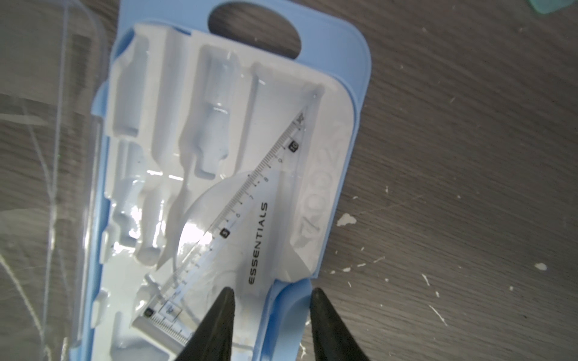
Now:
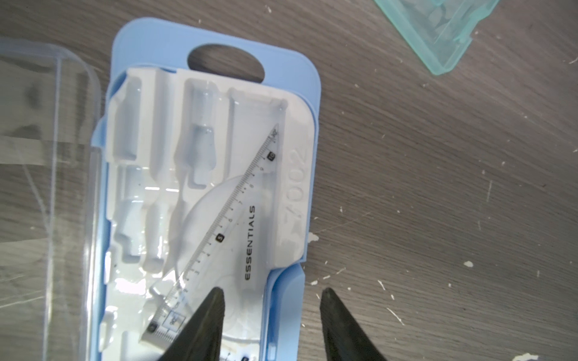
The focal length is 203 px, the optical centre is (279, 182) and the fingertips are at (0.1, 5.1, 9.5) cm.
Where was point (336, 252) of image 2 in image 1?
[375, 239]
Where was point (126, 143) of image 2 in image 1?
[127, 116]
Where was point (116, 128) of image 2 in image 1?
[118, 97]
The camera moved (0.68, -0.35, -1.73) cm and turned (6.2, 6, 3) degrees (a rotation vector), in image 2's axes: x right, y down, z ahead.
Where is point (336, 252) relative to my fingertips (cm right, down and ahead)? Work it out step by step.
In image 1: (375, 239)
Lens distortion: small
Corrected for the turn = (375, 239) rotated by (-6.2, -6, -3) degrees = (356, 256)
Parallax in x = 356 - 336 = 20 px
Pixels from centre = 356 - 279 = 77 px
Depth = (focal length * move right - pixels from centre * move ahead) / parallax = (203 * 0.68 - 77 * (-1.73)) / 20 = (138.04 - (-133.21)) / 20 = 271.25 / 20 = 13.6 cm
Right of the camera: about 3.8 cm
Down from the camera: about 4.4 cm
From the fingertips = (right, down, depth) - fingertips = (3.8, 4.4, 13.6) - (0.1, 5.1, 9.5) = (3.7, -0.7, 4.1) cm
If I closed now, would that point be between the fingertips? no
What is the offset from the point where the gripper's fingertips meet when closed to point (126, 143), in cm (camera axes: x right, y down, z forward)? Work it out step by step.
In image 1: (127, 116)
Lens distortion: small, but non-square pixels can throw off triangulation
Estimated depth: about 9.1 cm
Right of the camera: about -6.9 cm
Down from the camera: about -1.6 cm
From the fingertips = (right, down, depth) - fingertips = (-6.9, -1.6, 9.1) - (0.1, 5.1, 9.5) = (-7.0, -6.7, -0.4) cm
If I closed now, would that point be between the fingertips? no
